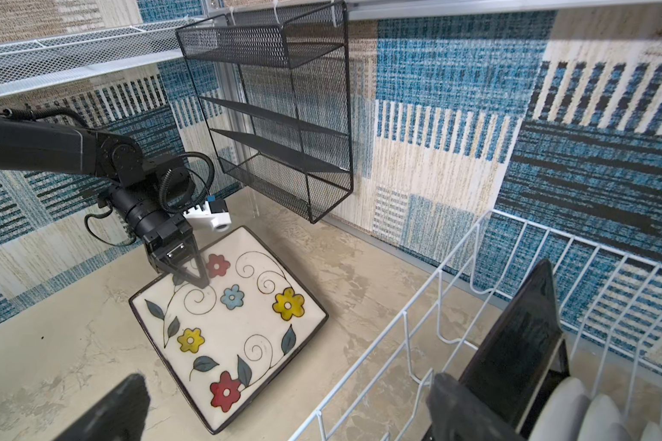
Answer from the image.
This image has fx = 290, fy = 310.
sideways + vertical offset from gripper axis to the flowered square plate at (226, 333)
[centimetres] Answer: The gripper should go 9.5 cm to the left and 23.1 cm down.
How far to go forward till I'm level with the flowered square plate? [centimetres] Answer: Roughly 25.6 cm ahead of the tips.
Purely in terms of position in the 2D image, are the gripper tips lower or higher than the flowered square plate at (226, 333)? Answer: In the 2D image, the gripper tips appear lower than the flowered square plate at (226, 333).
